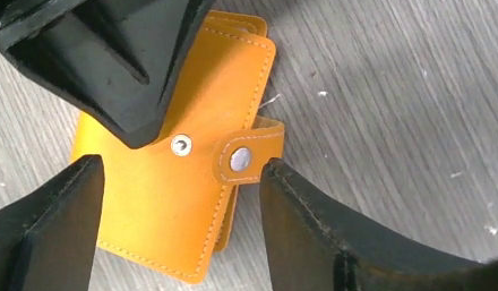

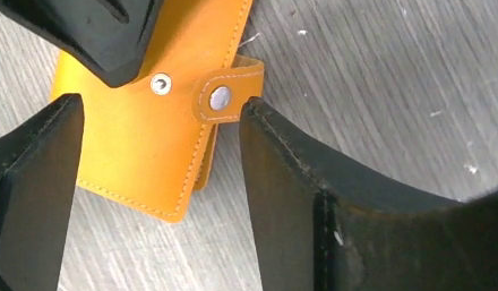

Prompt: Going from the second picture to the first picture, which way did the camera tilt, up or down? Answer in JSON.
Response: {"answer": "up"}

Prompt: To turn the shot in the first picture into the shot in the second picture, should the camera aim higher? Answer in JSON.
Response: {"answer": "no"}

